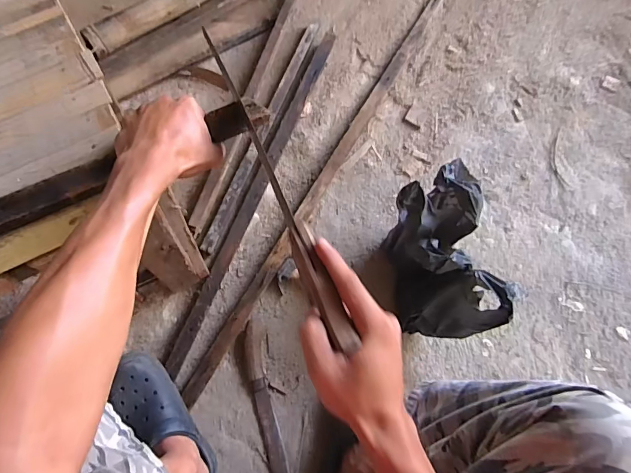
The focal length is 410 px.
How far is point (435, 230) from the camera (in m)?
0.689
